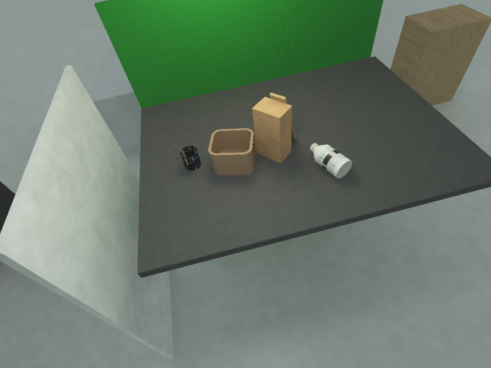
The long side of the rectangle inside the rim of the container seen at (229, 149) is 4.9 inches.
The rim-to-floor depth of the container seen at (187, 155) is 2.4 inches.
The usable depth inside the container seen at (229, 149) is 3.4 inches.
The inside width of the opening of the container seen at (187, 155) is 2.2 inches.
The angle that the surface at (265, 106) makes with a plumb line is 90 degrees.
